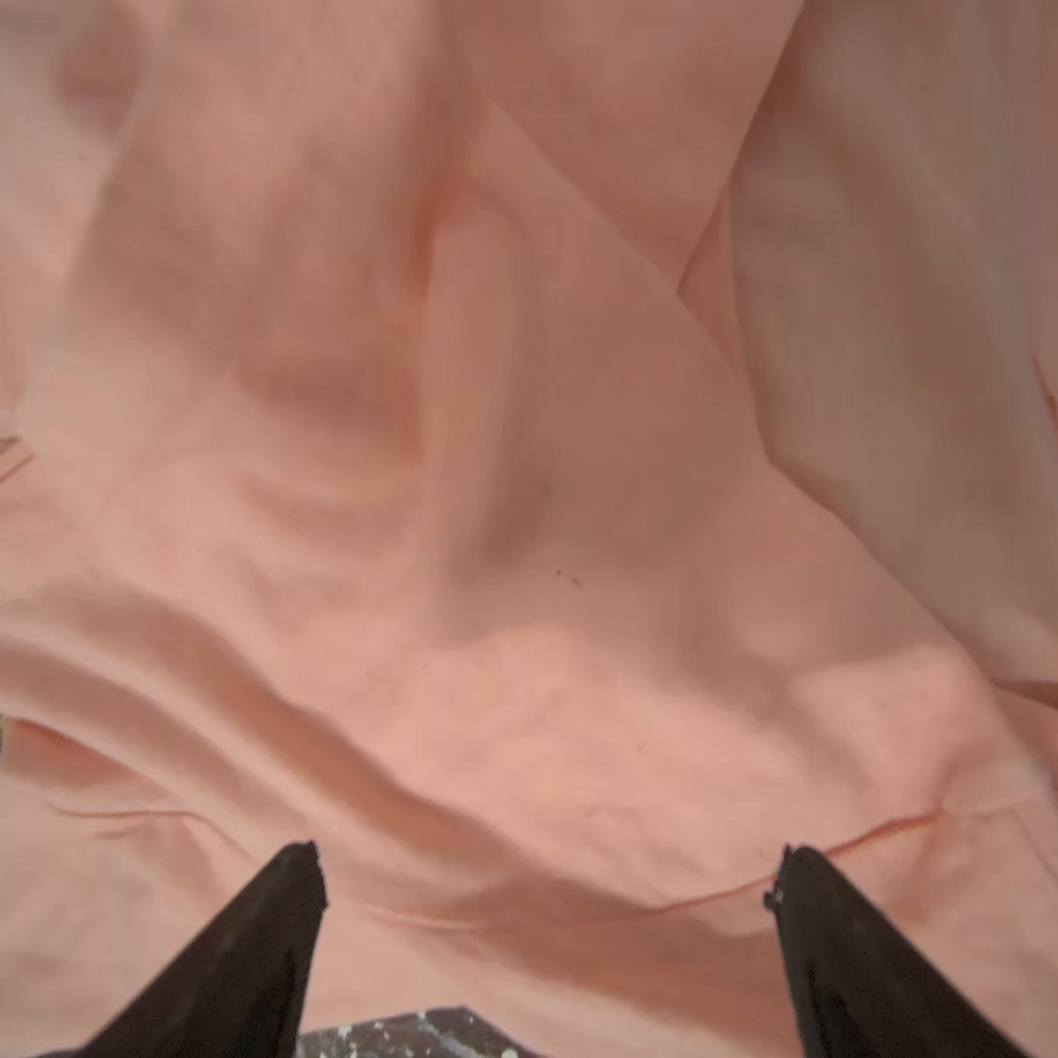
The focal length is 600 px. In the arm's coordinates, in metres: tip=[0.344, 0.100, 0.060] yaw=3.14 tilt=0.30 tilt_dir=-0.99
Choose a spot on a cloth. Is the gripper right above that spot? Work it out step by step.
Cloth: at (541, 453)
Where the gripper would land: (565, 741)
Error right in the image ≈ -0.004 m
Error up in the image ≈ 0.059 m
Image right, in the arm's axes = (cos(yaw), sin(yaw)) = (cos(3.14), sin(3.14)) = (-1.000, 0.002)
Image up, in the arm's axes = (-sin(yaw), cos(yaw)) = (-0.002, -1.000)
Move = error right · image right + error up · image up = -0.004 · (-1.000, 0.002) + 0.059 · (-0.002, -1.000) = (0.004, -0.059) m
Target = tip + move = (0.344, 0.100) + (0.004, -0.059) = (0.348, 0.041) m
Length of the move = √(0.004² + (-0.059)²) = 0.059 m
Lined up (within 0.02 m)? 0.059 ≥ 0.02, so no
